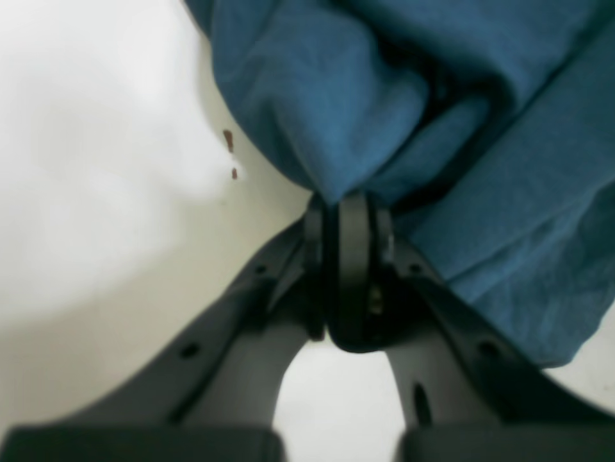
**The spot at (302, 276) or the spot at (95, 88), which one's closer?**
the spot at (302, 276)

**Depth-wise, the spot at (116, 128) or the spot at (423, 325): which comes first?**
the spot at (423, 325)

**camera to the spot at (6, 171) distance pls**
approximately 193 millimeters

